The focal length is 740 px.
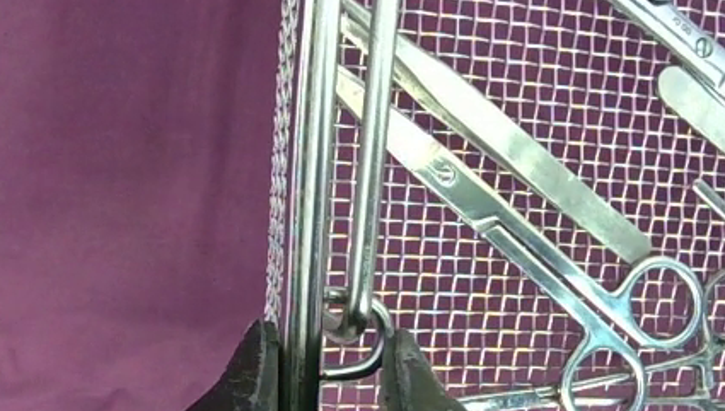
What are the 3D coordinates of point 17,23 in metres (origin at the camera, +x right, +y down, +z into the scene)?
(-0.103, -0.055, 0.219)

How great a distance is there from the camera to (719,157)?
0.201 metres

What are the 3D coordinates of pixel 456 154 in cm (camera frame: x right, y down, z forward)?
(2.4, -1.3, 19.2)

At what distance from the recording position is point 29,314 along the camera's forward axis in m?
0.228

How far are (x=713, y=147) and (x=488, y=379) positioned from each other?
86 millimetres

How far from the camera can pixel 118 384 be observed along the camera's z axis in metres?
0.237

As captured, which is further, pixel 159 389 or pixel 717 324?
pixel 159 389

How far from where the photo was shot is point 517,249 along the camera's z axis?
197 mm

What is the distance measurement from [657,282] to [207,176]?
13.8 cm

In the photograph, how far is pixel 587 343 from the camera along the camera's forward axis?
0.661 feet

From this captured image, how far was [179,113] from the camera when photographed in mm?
231

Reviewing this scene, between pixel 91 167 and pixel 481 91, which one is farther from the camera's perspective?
pixel 91 167

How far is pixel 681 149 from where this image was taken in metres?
0.200

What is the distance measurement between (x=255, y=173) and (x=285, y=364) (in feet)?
0.389

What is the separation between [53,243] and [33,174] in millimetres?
22

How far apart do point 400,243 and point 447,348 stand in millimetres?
33

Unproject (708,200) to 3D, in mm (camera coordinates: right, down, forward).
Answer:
(93, -1, 202)

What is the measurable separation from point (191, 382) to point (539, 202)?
128 millimetres

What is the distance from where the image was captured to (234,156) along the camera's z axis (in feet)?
0.772

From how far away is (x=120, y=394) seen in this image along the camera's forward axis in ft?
0.780

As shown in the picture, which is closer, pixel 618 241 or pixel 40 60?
pixel 618 241
